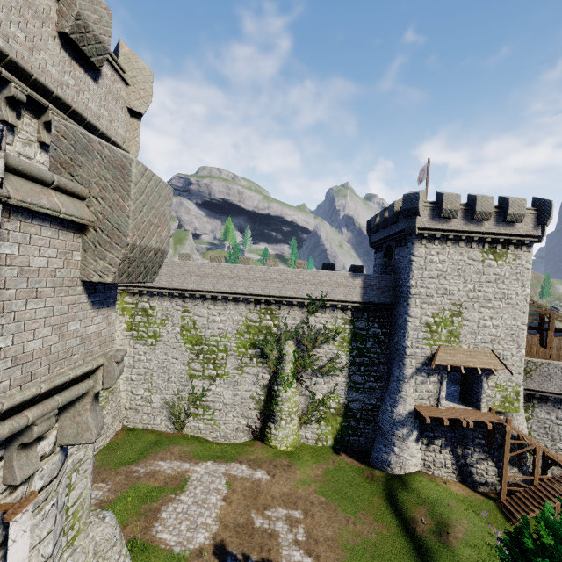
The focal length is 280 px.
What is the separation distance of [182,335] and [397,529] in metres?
21.7

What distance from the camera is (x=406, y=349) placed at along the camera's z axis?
23.0 meters

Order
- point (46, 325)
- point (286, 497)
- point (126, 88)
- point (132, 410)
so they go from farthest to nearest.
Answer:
point (132, 410) → point (286, 497) → point (126, 88) → point (46, 325)

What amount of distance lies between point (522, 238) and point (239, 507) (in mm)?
28948

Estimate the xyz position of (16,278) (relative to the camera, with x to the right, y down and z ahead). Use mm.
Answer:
(-2804, -23, 2977)

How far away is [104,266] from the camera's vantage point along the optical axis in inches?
155

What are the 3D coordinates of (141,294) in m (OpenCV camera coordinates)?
(-13.04, 1.28, 26.33)

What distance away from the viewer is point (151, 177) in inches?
173

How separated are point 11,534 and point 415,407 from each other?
2491 centimetres

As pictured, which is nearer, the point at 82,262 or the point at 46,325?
the point at 46,325

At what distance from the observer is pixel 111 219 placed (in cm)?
392

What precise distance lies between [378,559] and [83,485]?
54.9ft

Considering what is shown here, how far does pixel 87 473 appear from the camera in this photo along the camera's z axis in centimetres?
1029

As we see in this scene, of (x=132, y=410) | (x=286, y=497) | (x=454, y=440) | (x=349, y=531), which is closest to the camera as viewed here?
(x=349, y=531)

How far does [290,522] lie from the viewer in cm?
1808

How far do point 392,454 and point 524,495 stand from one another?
928 centimetres

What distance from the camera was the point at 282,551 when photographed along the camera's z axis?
16.1 metres

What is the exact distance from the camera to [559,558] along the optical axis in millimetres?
7102

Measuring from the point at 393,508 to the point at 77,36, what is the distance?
2888cm

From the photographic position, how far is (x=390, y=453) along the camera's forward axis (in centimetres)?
2283

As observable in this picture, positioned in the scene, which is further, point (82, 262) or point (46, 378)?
point (82, 262)

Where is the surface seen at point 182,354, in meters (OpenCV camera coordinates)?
(-9.24, 6.86, 26.30)

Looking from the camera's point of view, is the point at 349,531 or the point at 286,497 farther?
the point at 286,497
